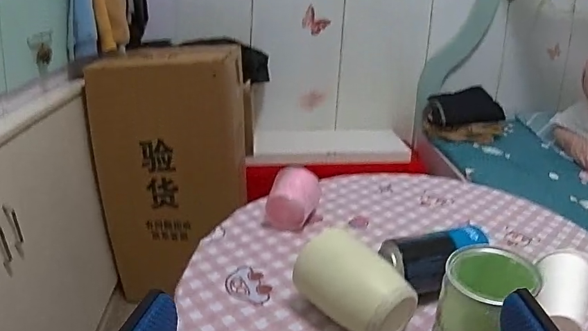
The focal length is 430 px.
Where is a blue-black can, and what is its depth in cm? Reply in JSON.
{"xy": [420, 258], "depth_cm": 41.0}
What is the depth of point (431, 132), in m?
1.794
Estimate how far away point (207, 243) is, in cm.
51.7
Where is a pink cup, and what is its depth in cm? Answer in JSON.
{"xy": [297, 192], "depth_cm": 54.7}
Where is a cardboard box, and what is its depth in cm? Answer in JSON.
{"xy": [166, 114], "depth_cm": 109.8}
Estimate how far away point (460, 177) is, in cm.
149.9
